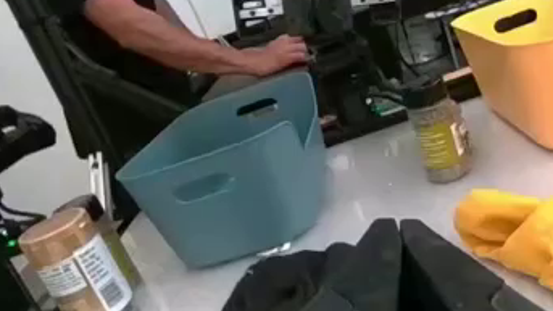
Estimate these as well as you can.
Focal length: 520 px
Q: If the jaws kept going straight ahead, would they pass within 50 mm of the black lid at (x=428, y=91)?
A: No
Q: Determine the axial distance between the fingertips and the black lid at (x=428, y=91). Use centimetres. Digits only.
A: 41.0
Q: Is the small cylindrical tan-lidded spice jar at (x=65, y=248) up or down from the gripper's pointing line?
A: down
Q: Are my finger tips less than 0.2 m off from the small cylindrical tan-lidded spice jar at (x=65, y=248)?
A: No
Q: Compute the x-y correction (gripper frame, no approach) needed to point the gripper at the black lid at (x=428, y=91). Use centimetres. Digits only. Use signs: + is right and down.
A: [6.3, 7.1]
